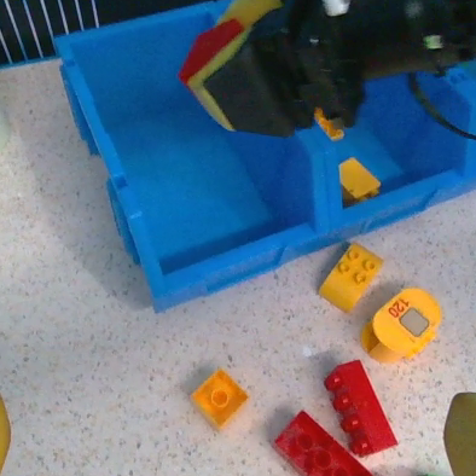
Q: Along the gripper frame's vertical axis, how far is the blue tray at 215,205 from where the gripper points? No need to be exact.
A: 10 centimeters down
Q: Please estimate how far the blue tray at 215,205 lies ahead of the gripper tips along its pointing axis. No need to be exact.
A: 35 centimeters
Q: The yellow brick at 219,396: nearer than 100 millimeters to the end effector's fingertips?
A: no
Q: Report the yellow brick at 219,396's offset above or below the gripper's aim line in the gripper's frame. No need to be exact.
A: 19 centimeters down
